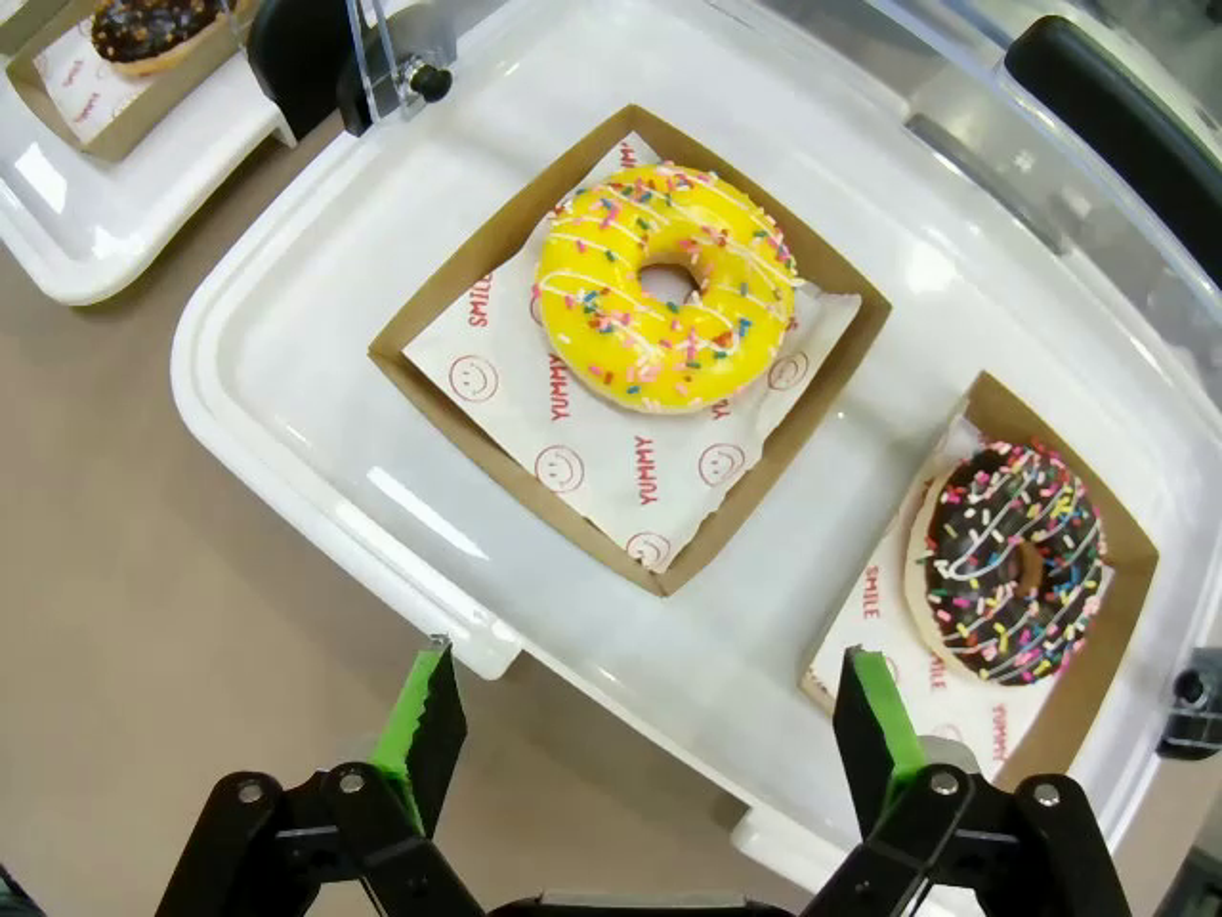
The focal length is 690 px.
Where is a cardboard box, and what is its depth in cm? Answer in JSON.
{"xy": [499, 239], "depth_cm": 24.0}
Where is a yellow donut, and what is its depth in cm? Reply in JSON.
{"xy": [673, 358], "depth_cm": 22.5}
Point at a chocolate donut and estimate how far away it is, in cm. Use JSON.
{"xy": [1003, 572], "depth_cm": 21.9}
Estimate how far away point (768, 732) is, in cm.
23.8
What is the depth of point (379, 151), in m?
0.245
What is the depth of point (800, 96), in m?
0.287
